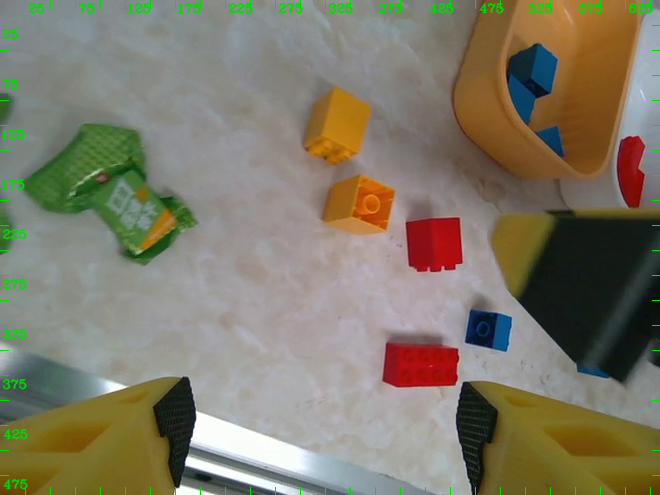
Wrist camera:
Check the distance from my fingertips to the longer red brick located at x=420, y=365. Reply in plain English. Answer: The Euclidean distance from the gripper fingertips to the longer red brick located at x=420, y=365 is 24.8 cm.
